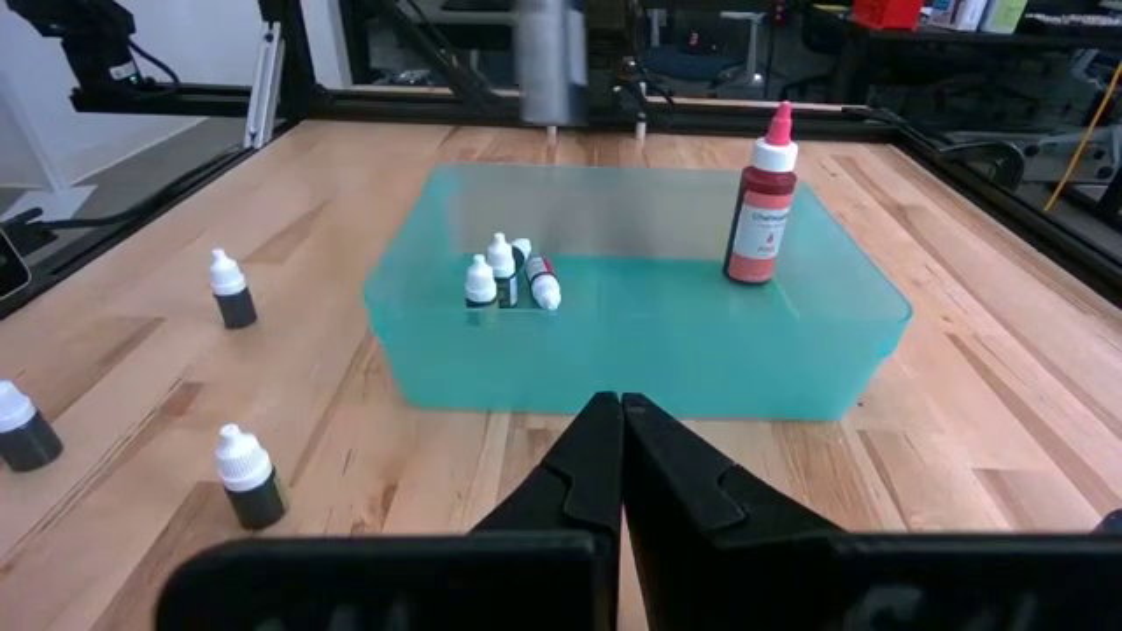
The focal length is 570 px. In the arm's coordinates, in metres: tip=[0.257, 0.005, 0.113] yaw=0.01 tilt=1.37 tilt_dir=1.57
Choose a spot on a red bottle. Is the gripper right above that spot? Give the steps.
Red bottle: at (761, 209)
Where the gripper would land: below the image
Error right in the image ≈ 0.117 m
Error up in the image ≈ 0.266 m
Image right, in the arm's axes = (cos(yaw), sin(yaw)) = (cos(0.01), sin(0.01)) = (1.000, 0.010)
Image up, in the arm's axes = (-sin(yaw), cos(yaw)) = (-0.010, 1.000)
Move = error right * image right + error up * image up = 0.117 * (1.000, 0.010) + 0.266 * (-0.010, 1.000) = (0.114, 0.267) m
New position = tip + move = (0.257, 0.005) + (0.114, 0.267) = (0.371, 0.272) m
Distance to move = sqrt(0.114^2 + 0.267^2) = 0.290 m
Lined up (within 0.02 m)? 0.290 >= 0.02, so no
